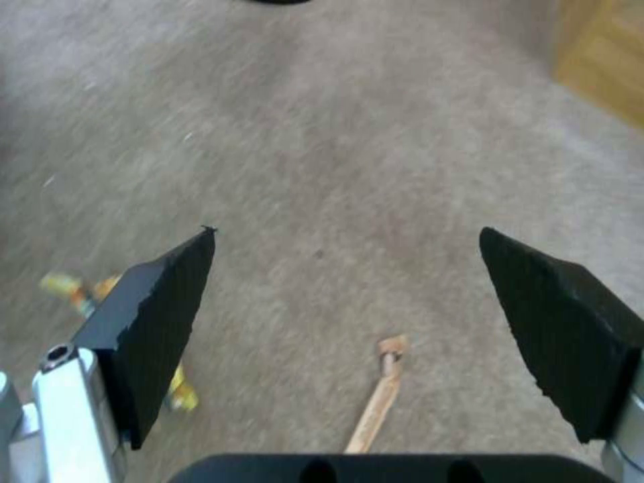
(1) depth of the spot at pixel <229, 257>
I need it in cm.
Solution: 30.8 cm.
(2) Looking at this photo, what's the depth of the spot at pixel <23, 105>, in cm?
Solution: 33.2 cm.
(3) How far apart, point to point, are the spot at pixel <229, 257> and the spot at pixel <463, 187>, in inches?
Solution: 11.6 in.
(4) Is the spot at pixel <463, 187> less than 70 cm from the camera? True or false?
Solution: True.
